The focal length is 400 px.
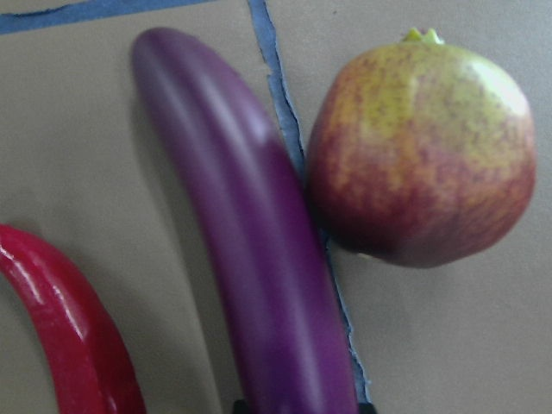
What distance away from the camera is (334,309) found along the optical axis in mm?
140

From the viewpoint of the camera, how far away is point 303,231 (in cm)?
13.7

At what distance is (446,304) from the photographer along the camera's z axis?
17.2 centimetres

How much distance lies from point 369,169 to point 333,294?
52mm

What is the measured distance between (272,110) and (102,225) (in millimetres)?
88

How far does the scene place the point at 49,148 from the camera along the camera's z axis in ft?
0.55

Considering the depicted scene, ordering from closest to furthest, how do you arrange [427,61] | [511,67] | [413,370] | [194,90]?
[427,61]
[194,90]
[413,370]
[511,67]

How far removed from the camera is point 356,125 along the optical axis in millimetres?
117

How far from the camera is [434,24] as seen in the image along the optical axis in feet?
0.65

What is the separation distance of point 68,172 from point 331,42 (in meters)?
0.13

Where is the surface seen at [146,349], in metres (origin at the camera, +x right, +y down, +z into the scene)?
(-0.051, 0.055, 0.157)

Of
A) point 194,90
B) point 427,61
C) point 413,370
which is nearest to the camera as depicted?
point 427,61

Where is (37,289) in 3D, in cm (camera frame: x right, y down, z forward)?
(-8.2, 2.8, 13.8)

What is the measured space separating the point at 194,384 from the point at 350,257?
81 mm

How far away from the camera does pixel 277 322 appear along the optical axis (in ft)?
0.42

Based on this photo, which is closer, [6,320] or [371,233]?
[371,233]

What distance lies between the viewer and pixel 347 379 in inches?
5.31

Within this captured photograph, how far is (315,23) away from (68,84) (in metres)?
0.12

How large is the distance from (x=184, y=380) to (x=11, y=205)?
99 millimetres

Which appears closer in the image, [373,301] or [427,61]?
[427,61]

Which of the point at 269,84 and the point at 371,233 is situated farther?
the point at 269,84

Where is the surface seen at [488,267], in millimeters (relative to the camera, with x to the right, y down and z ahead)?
(94, 26, 177)

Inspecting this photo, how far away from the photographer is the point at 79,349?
13.4 centimetres
